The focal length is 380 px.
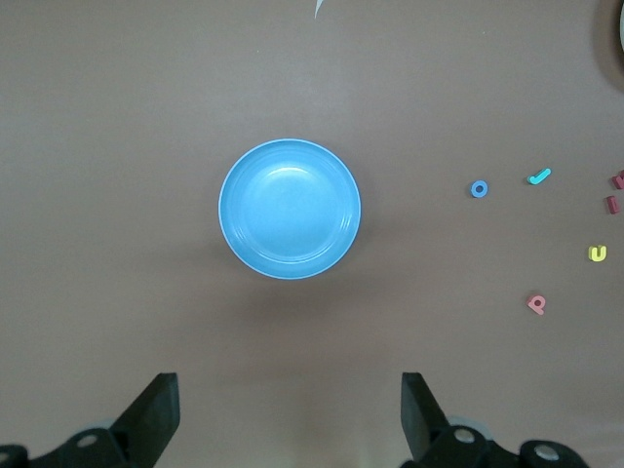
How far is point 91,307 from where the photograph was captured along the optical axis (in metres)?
0.566

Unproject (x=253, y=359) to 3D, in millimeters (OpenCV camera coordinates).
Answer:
(-96, 191, 596)

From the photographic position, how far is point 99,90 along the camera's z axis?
0.504 m

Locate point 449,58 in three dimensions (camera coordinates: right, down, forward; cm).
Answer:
(18.7, -24.8, 51.9)

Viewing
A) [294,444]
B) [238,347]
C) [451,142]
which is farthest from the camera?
[294,444]

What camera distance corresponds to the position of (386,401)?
2.049 ft

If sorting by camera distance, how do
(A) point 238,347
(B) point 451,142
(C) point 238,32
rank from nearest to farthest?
(C) point 238,32 < (B) point 451,142 < (A) point 238,347

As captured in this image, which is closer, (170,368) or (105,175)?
(105,175)

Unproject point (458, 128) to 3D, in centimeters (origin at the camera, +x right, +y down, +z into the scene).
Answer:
(20.6, -15.8, 54.0)

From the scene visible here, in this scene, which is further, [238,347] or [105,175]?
[238,347]

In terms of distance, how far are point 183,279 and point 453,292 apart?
16.36 inches

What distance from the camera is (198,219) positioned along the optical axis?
21.54 inches

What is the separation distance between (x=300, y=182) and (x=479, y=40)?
0.314 m

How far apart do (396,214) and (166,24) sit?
405 mm

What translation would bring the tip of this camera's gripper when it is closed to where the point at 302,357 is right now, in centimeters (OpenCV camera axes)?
(-0.9, 12.7, 43.6)

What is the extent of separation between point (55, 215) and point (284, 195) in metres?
0.329

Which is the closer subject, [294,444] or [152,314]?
[152,314]

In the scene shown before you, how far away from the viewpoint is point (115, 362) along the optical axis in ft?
1.922

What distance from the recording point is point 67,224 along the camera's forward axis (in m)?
0.538

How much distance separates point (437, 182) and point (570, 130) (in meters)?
0.210

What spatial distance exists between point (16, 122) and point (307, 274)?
44.8cm

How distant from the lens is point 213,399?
0.607m

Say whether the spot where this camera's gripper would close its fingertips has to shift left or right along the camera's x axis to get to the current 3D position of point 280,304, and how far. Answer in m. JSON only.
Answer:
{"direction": "left", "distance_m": 0.043}

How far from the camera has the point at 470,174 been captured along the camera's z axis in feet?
1.819

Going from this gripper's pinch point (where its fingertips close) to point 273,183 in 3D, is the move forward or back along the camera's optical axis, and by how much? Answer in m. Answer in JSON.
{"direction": "forward", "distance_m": 0.372}

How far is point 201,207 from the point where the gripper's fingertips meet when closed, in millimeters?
423

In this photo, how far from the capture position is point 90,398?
23.48 inches
